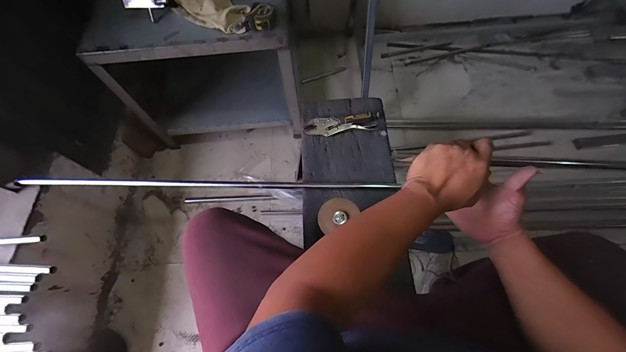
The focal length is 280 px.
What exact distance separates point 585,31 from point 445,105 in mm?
559

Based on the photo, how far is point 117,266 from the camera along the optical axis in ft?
3.535

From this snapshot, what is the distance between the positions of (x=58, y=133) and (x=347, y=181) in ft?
3.452

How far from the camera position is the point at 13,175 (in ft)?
2.519

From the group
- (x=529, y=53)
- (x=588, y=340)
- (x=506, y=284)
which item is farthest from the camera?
(x=529, y=53)

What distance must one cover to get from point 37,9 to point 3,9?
80 millimetres

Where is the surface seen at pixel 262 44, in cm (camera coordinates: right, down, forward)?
(-14.5, -37.8, 80.6)

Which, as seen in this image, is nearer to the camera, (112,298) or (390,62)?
(112,298)

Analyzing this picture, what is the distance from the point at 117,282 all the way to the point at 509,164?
50.61 inches

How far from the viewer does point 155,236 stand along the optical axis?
1144 mm

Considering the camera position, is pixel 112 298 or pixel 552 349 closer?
pixel 552 349

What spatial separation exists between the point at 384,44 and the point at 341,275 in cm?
147.2

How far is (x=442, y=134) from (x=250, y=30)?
35.35 inches

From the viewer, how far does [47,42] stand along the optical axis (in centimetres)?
93.4

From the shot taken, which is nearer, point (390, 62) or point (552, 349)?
point (552, 349)

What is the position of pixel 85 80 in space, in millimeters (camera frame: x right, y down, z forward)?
(-835, -350, 1031)

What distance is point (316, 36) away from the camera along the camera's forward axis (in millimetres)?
1455

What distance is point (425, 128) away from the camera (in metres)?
1.245

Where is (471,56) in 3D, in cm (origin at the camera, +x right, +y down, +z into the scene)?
(75.0, -56.6, 132.3)

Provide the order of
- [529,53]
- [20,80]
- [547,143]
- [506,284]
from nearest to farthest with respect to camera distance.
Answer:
[506,284], [20,80], [547,143], [529,53]

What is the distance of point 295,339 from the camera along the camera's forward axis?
22.9 centimetres

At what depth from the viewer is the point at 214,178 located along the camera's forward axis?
47.36 inches

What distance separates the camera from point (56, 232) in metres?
0.850
